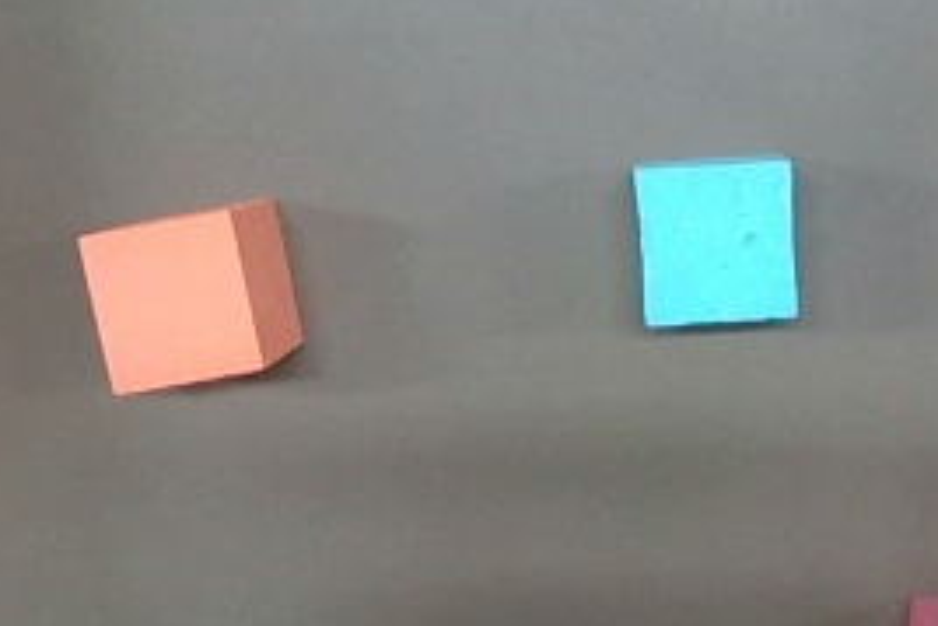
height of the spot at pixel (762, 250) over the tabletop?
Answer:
Approx. 5.8 centimeters.
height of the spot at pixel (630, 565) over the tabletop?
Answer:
Approx. 0.0 centimeters.
